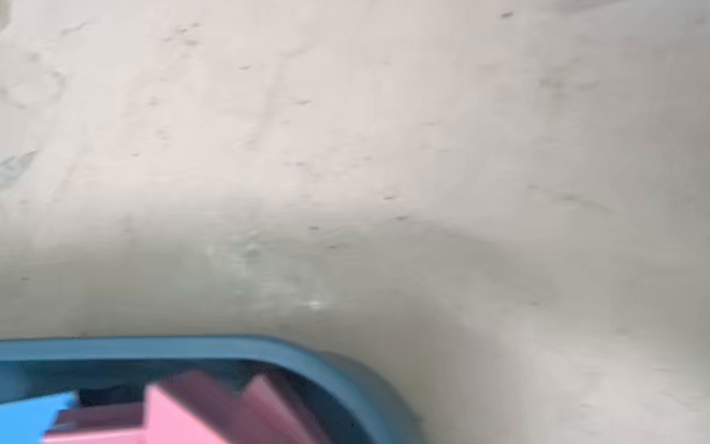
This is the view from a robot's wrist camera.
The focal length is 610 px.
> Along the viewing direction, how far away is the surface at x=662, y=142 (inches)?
7.7 in or so.
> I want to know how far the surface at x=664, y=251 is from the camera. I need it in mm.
The depth is 192 mm.
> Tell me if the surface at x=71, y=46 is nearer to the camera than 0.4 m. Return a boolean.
true
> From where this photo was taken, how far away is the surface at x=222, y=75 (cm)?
It's 24.1 cm away.
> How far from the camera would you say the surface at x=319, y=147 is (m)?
The surface at x=319, y=147 sits about 0.227 m away.
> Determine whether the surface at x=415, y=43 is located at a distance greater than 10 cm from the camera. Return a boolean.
true
